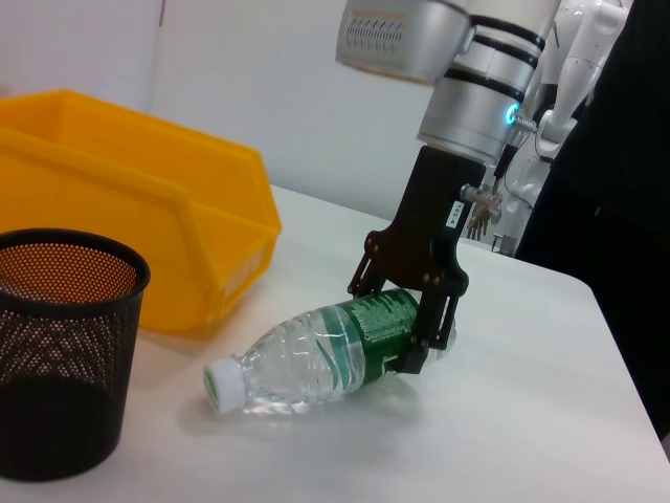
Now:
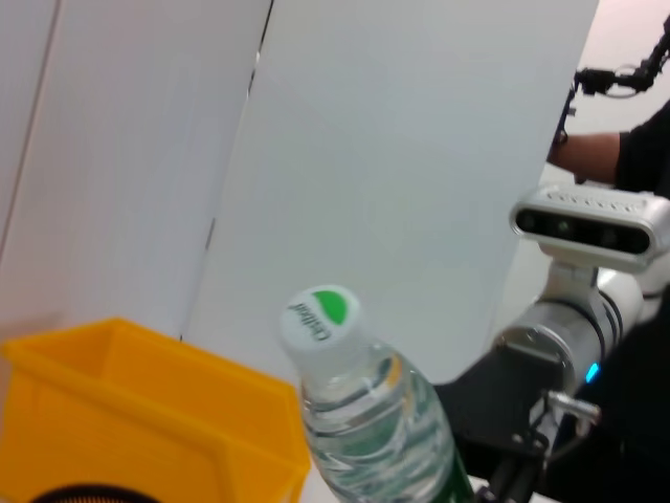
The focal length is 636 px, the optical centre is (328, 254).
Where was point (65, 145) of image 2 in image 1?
out of view
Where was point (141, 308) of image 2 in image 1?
[95, 86]
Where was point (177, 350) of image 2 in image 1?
[131, 118]
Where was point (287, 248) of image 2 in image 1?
[247, 18]
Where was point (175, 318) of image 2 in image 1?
[135, 100]
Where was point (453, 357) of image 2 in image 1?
hidden
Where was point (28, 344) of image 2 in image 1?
out of view
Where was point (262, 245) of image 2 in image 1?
[220, 15]
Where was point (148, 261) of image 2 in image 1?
[93, 31]
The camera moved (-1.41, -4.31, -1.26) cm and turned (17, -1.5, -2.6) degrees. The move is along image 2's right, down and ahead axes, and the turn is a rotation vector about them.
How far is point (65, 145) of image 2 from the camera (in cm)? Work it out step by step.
In image 1: out of view, so can't triangulate
Depth by eye ≈ 51.6 cm
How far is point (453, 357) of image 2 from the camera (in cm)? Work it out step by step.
In image 1: hidden, so can't triangulate
Depth by eye ≈ 83.6 cm
